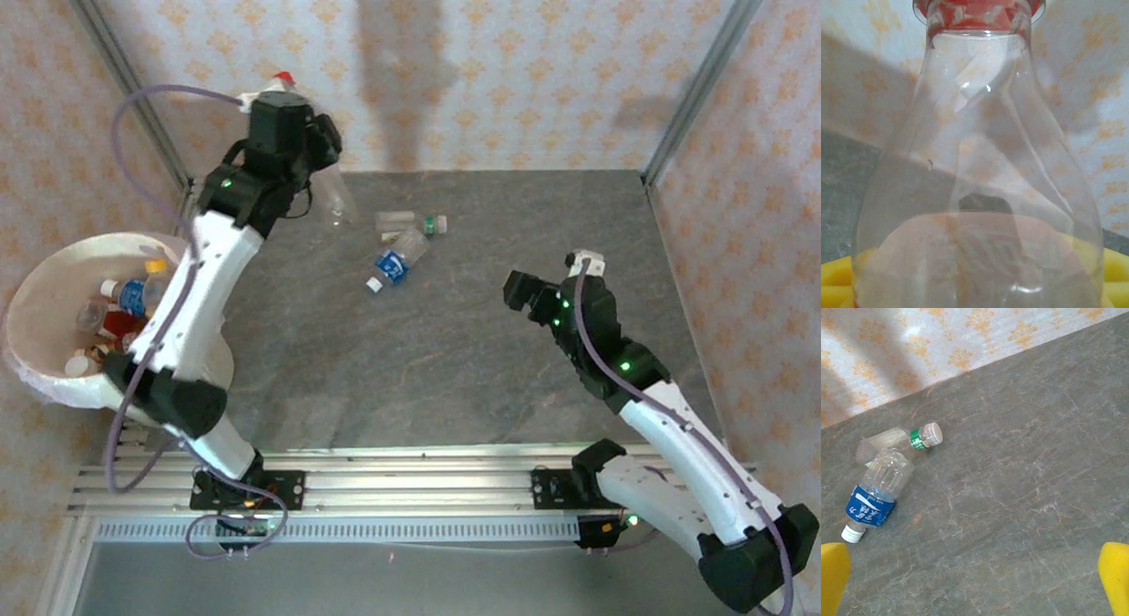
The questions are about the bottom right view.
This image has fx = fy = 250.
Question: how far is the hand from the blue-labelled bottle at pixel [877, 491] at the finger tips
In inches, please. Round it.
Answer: 13

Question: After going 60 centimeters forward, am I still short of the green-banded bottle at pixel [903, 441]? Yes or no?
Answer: no

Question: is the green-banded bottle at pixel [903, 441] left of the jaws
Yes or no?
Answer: yes

